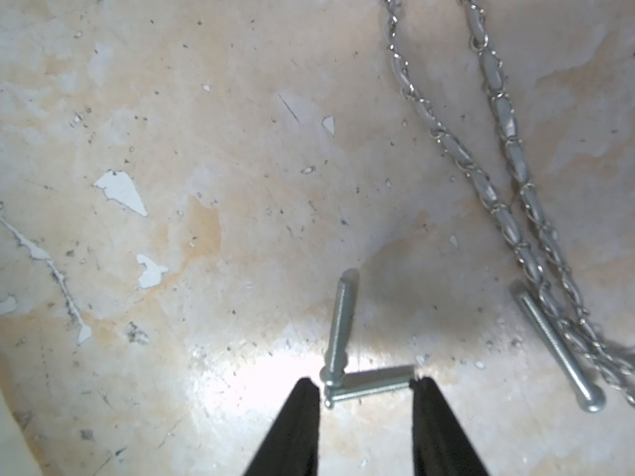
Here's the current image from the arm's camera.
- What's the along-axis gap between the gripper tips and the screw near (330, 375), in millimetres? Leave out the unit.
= 22
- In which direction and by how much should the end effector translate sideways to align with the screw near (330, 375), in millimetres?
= left: 5
